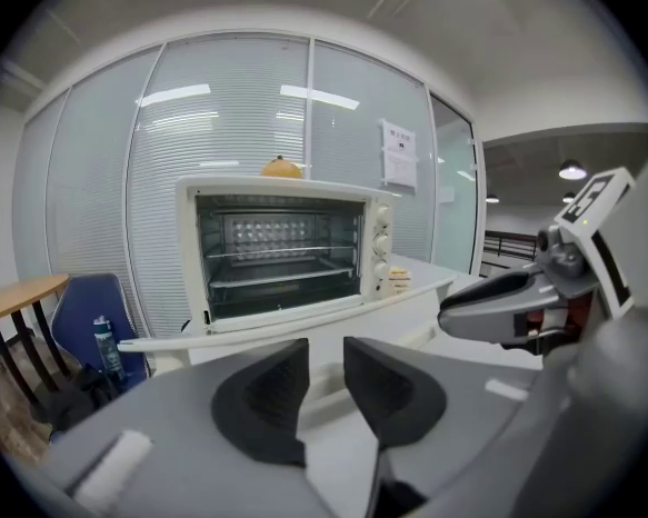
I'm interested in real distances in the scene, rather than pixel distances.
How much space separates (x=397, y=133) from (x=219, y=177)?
4.271 feet

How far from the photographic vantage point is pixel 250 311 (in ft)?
0.971

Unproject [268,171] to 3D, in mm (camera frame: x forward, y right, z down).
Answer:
(316, -116, -183)

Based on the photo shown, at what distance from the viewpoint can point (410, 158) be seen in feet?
3.473

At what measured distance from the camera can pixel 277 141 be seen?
0.788 meters

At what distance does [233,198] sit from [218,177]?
5.7 centimetres

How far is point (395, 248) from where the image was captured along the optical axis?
1.166 m

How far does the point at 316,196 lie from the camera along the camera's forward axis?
287 mm

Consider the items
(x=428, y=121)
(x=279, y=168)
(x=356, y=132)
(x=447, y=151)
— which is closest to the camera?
(x=279, y=168)

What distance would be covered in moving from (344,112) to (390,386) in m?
1.269

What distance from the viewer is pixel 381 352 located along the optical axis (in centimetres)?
8.0

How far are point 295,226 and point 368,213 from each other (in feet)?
0.836

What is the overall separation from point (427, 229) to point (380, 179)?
59.2 cm

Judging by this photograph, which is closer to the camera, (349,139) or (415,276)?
(415,276)

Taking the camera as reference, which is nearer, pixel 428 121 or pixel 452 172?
pixel 428 121

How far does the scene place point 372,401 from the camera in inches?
2.90

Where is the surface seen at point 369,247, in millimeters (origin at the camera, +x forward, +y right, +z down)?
(351, 98, -25)

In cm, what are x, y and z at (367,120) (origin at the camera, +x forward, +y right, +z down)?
(91.0, 29.4, -92.3)

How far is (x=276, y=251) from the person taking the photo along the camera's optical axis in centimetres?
49.6

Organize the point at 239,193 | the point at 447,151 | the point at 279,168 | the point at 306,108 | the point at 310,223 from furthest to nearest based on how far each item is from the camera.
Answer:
the point at 447,151, the point at 306,108, the point at 310,223, the point at 279,168, the point at 239,193

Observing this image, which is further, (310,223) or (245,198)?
(310,223)

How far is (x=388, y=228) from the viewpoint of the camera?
1.193 feet

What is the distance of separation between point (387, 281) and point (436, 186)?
1276 mm
